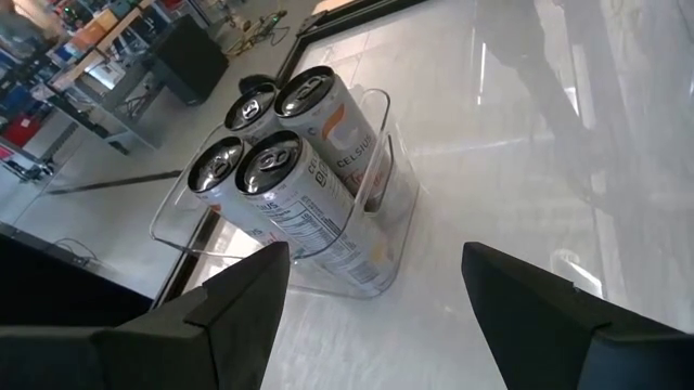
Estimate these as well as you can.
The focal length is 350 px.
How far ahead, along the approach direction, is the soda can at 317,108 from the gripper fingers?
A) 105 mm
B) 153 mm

B)

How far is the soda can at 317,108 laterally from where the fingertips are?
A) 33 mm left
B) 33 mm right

A)

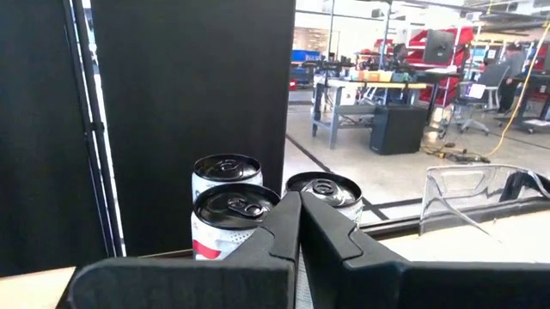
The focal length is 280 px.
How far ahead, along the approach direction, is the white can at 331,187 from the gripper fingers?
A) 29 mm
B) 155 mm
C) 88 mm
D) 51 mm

C)

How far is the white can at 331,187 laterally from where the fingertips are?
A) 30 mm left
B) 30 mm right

B)

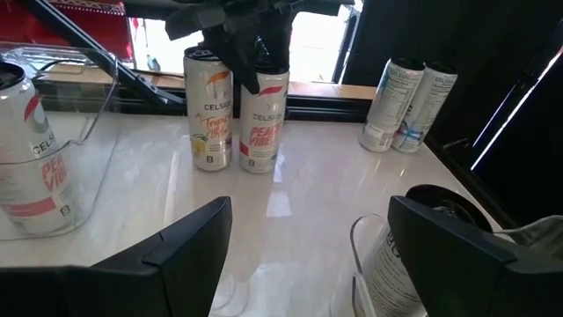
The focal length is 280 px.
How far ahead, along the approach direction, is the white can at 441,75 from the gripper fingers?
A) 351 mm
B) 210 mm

A)

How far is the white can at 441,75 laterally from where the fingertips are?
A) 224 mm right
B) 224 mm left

A)

